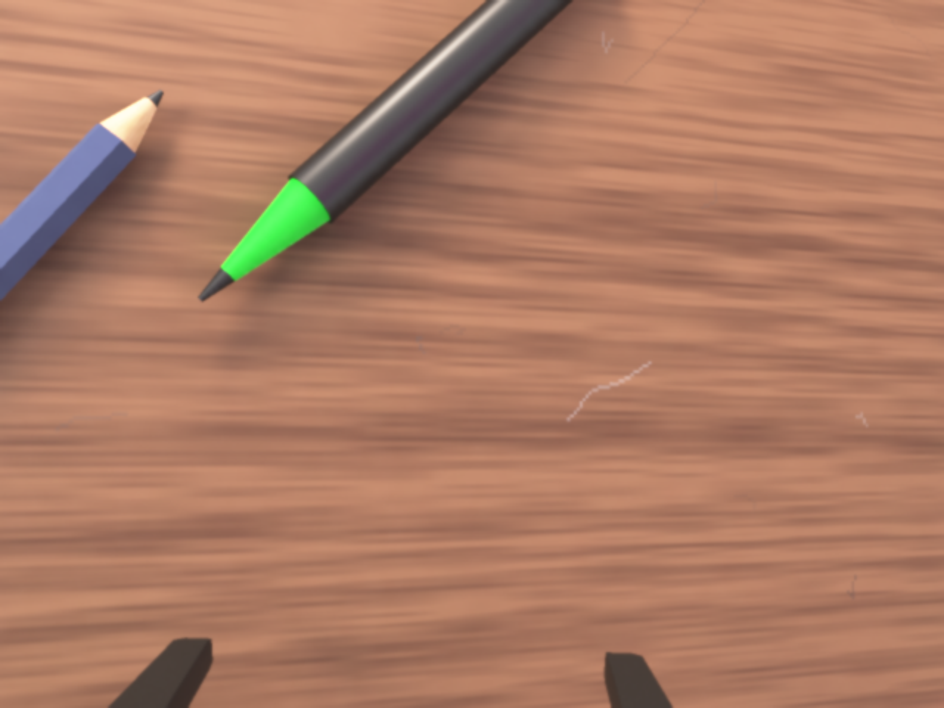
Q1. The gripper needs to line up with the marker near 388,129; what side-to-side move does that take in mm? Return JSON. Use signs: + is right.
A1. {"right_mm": -6}

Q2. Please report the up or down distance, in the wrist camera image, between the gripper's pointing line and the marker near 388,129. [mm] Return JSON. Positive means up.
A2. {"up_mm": 89}

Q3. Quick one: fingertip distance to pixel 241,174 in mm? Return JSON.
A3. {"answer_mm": 98}

